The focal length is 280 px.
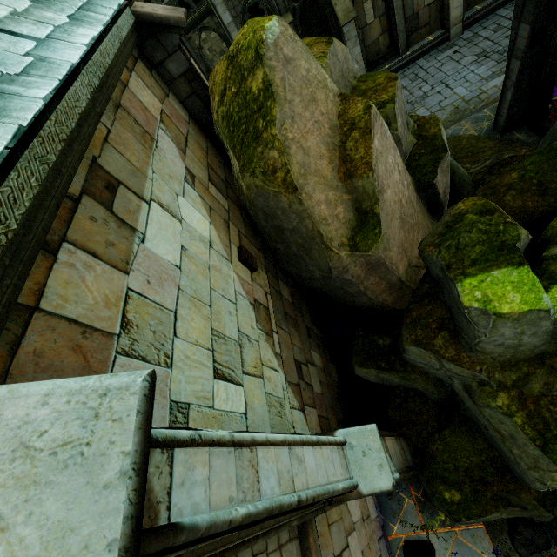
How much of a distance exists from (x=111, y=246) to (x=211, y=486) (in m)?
2.23

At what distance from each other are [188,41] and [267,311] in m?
19.2

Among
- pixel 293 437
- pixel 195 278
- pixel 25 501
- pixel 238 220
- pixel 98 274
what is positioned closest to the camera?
pixel 25 501

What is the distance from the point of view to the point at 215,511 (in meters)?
1.63

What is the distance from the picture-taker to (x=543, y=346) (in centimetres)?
398

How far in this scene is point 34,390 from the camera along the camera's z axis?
41.2 inches

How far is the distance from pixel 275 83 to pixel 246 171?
1315 millimetres

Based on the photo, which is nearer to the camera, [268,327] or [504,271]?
[504,271]

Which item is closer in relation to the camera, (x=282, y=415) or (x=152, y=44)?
(x=282, y=415)

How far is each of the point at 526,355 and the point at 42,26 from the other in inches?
292

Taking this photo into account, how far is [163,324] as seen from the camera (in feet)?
9.49

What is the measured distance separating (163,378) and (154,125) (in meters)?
3.97

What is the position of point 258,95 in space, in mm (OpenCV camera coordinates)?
(-317, -2842, 4320)

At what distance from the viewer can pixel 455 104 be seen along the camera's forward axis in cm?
1522

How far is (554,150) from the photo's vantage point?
6223 millimetres

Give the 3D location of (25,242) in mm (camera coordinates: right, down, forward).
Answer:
(-1689, -241, 1860)

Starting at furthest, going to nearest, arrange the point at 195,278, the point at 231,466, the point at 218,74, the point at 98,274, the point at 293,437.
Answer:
the point at 218,74 > the point at 195,278 > the point at 293,437 > the point at 98,274 > the point at 231,466

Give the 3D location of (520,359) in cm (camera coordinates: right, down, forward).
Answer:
(363, 122, 417)

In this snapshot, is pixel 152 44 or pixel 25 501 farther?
pixel 152 44

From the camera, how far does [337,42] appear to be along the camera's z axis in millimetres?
5820

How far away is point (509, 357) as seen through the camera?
13.7ft

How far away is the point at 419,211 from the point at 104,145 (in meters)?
5.96

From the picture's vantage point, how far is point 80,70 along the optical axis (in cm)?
280
